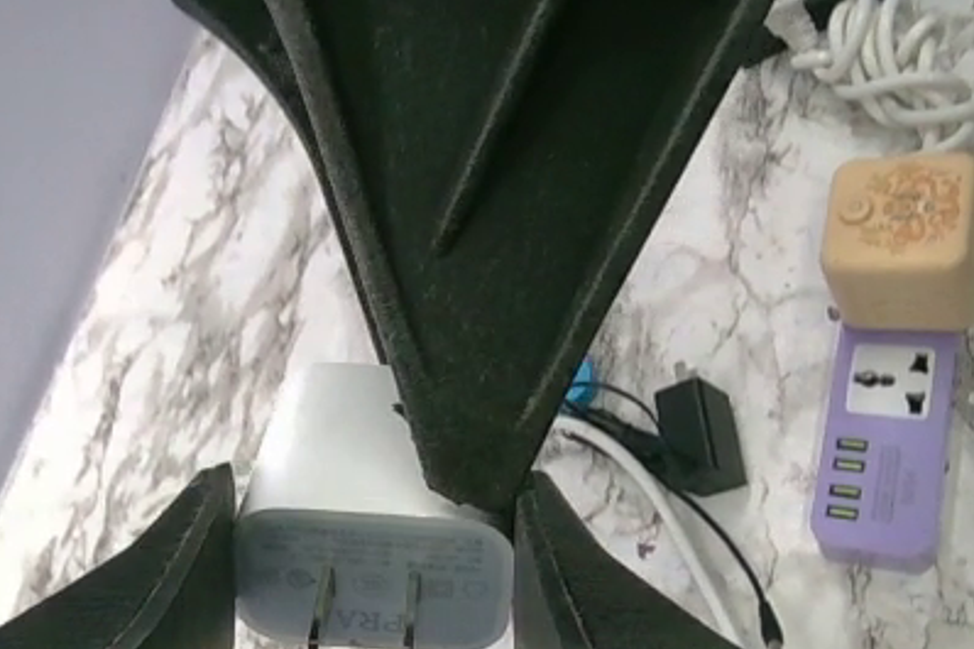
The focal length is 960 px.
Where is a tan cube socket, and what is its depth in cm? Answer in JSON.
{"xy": [901, 258], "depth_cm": 38.3}
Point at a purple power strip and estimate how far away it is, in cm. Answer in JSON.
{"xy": [892, 393], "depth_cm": 42.5}
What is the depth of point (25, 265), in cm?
74.3
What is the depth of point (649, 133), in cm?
12.7
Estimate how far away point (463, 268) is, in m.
0.134
